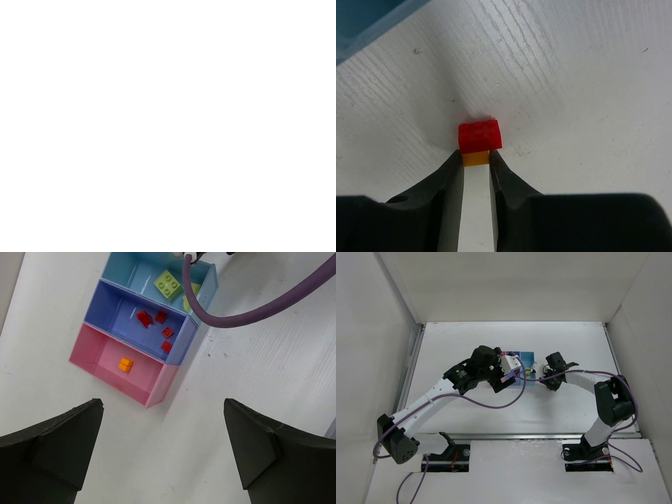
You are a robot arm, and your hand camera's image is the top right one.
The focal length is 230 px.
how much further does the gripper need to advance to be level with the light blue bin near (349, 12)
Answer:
2.2 centimetres.
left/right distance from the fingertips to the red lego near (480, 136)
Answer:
0.3 centimetres right.
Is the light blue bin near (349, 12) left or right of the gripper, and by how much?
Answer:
5.4 centimetres left.
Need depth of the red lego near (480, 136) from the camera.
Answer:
13.5 centimetres.
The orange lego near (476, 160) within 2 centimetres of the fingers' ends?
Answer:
Yes.
